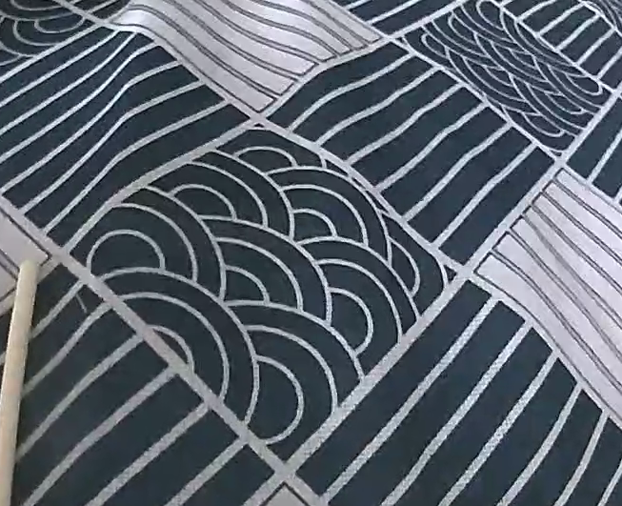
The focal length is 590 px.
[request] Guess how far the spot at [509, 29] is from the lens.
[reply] The spot at [509, 29] appears at a camera distance of 0.24 m.
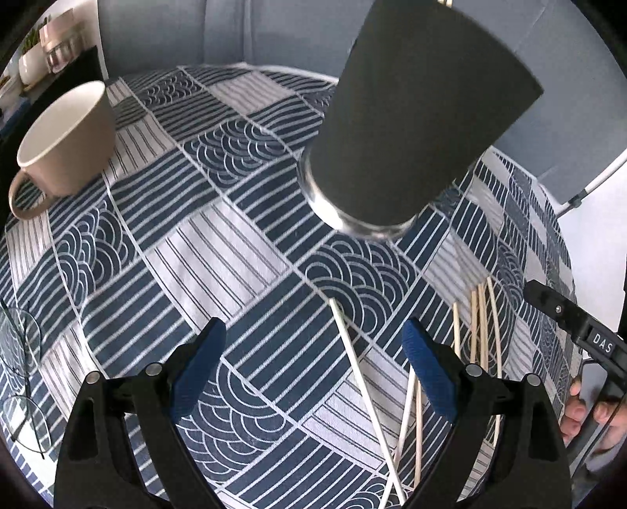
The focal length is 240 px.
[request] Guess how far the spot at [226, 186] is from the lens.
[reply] The spot at [226, 186] appears at a camera distance of 0.17 m.
